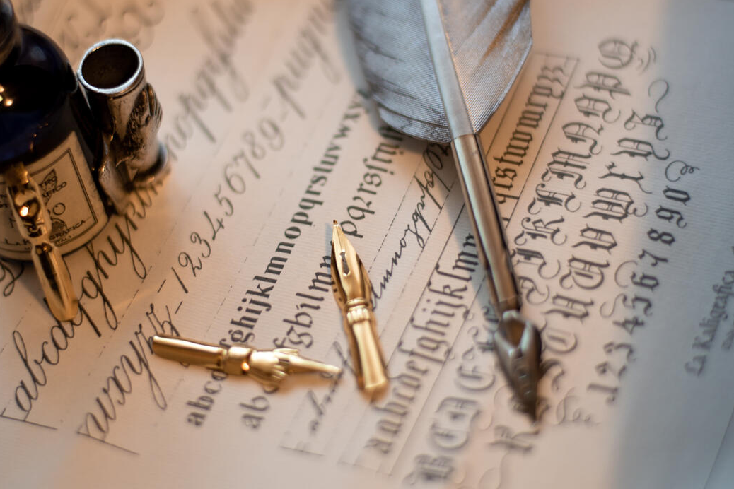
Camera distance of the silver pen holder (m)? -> The depth is 0.209 meters.
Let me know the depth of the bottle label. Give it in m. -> Approximately 0.205 meters.
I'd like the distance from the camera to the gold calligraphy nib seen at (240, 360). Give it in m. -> I'd estimate 0.209 meters.
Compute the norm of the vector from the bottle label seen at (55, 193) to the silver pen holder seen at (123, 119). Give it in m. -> Around 0.021 meters, point to point.
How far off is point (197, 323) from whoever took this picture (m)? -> Point (197, 323) sits about 0.218 meters away.
